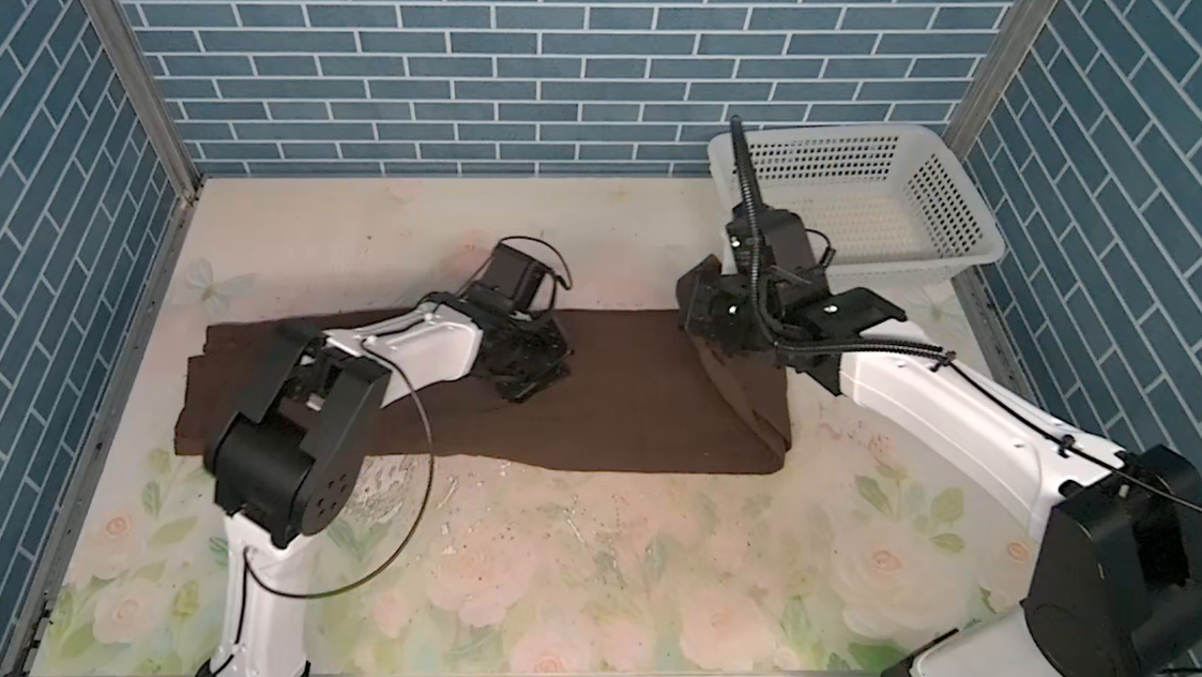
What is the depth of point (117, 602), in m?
0.837
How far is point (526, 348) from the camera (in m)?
0.864
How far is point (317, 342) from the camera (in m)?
0.580
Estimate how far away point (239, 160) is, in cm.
125.2
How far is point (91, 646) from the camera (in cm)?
81.0
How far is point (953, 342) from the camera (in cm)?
105.9
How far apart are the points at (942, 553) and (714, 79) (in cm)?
66.3
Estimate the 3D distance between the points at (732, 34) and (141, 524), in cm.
95.0
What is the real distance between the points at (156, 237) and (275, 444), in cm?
78.0
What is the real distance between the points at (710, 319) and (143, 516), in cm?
67.3
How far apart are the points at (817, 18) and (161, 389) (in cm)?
98.4
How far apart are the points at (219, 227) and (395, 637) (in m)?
0.666
